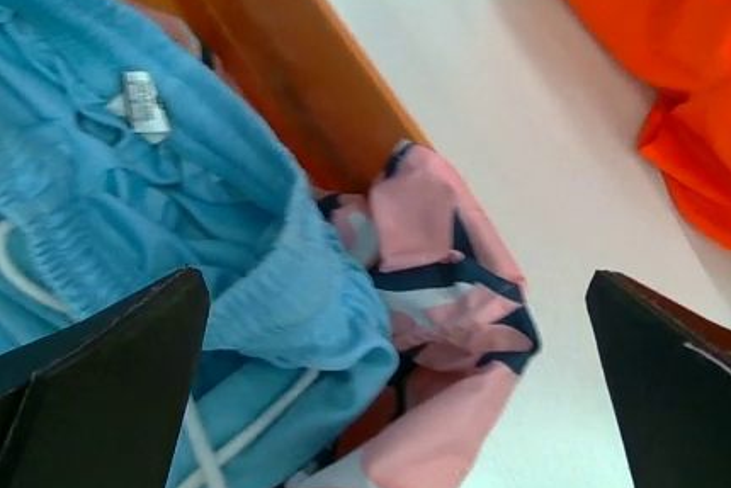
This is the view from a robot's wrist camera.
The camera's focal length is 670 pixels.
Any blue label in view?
nope
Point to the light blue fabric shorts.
(17, 179)
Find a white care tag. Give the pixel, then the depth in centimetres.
(138, 104), 32.9 cm
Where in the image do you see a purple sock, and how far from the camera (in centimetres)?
not in this picture
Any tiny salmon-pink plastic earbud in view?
nope
